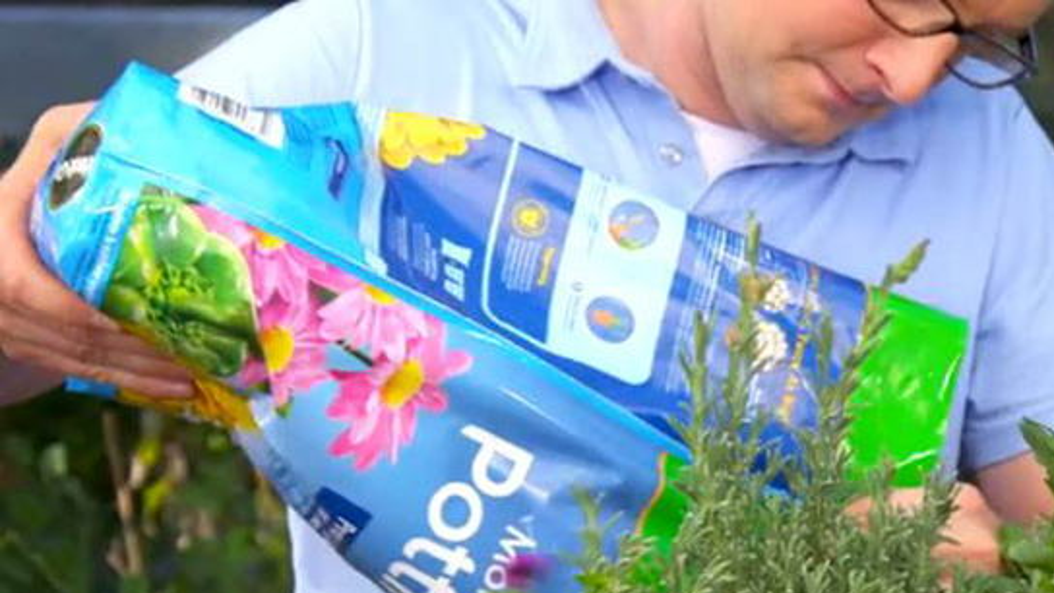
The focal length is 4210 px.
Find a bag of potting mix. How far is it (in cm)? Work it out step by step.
Position in the image: (448, 328)
Opposite edges: (33, 218), (932, 456)
Apparent span = √((932 − 33)² + (456 − 218)²) = 930 px
Physical span ≈ 45.3 cm
Depth = focal length × physical span ÷ apparent span = 4210 × 45.3 ÷ 930 = 205.1 cm
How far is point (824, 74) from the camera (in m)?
2.317
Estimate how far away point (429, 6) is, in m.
2.443
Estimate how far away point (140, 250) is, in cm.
203.3
